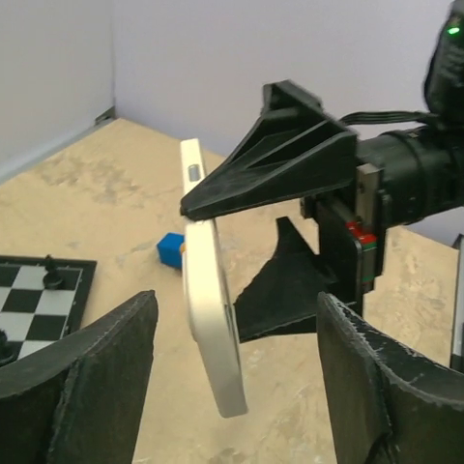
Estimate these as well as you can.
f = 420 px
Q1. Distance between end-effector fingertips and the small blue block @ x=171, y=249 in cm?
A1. 41.7

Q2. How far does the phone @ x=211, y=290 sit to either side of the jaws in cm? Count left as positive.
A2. +0.8

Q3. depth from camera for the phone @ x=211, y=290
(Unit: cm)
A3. 14.2

